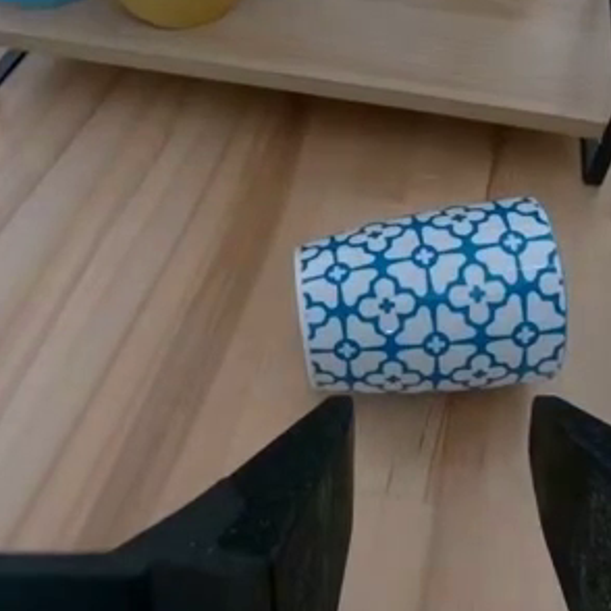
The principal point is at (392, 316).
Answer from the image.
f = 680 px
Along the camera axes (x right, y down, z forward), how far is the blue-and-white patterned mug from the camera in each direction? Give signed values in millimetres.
(16, -10, 265)

